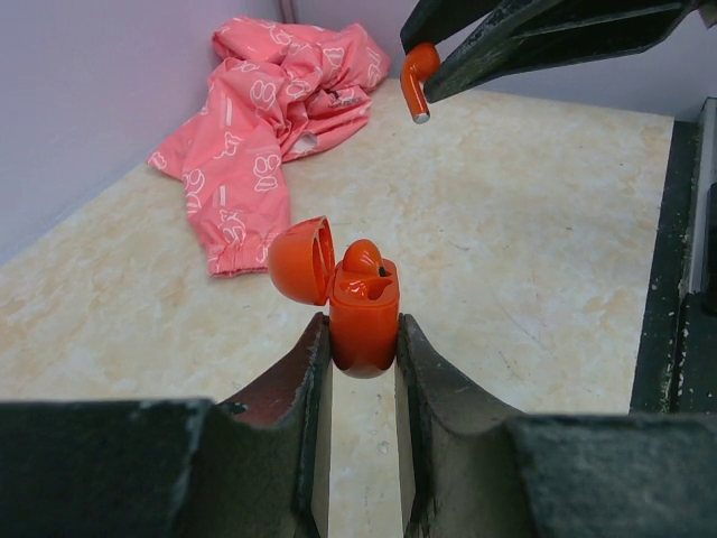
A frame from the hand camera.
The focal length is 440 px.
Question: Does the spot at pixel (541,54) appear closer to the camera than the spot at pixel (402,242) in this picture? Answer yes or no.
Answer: yes

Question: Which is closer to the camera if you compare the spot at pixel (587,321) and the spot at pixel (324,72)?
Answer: the spot at pixel (587,321)

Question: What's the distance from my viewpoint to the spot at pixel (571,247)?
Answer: 46.8 cm

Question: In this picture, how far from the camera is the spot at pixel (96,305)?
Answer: 48.5 cm

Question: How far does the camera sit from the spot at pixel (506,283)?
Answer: 44.4 cm

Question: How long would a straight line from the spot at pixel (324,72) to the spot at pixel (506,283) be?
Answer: 41.6 cm

